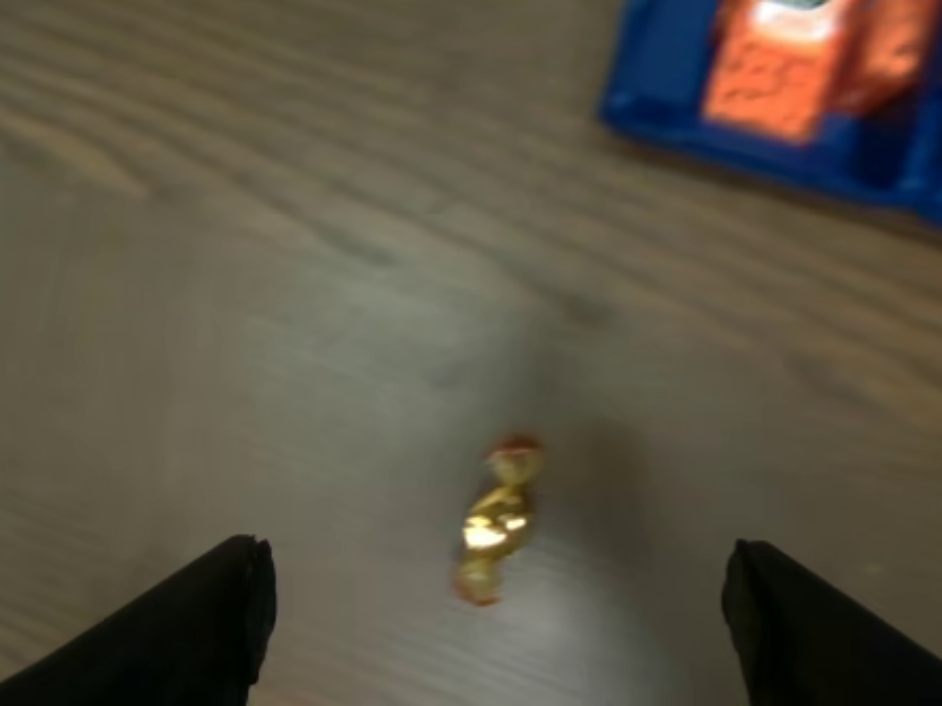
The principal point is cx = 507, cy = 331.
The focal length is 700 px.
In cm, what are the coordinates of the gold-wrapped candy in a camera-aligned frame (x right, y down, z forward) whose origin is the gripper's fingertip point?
(-0.3, 3.2, 13.4)

